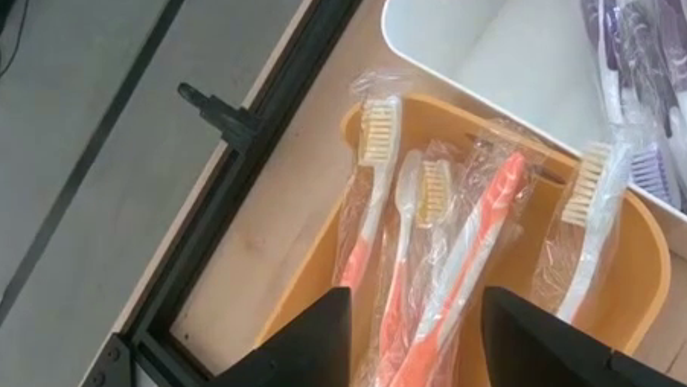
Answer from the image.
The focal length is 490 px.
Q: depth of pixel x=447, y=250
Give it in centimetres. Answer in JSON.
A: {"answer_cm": 18.7}
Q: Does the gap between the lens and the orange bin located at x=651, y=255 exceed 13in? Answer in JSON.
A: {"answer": false}
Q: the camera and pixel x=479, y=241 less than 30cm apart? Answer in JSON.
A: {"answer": true}
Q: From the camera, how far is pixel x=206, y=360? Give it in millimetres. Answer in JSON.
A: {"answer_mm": 318}
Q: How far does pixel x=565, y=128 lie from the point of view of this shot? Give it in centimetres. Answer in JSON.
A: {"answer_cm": 24.8}
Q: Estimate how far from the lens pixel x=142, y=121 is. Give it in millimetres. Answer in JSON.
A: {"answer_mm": 1750}
